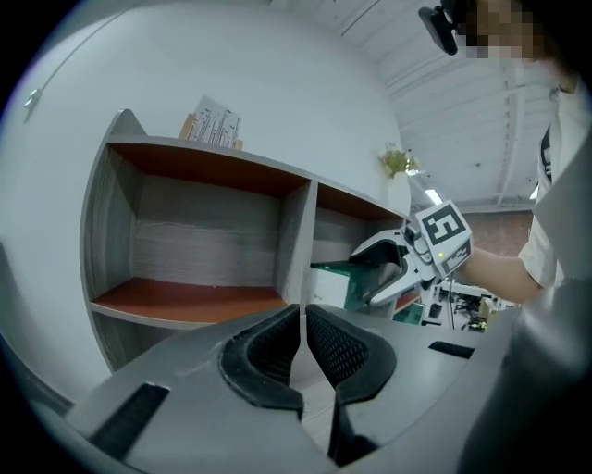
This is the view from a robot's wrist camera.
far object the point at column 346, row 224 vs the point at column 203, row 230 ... the point at column 346, row 224
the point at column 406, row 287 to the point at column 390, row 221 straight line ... 10 inches
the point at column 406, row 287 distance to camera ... 7 inches
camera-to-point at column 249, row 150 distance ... 11 inches
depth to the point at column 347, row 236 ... 16 inches
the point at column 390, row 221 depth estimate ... 15 inches
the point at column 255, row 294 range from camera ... 10 inches
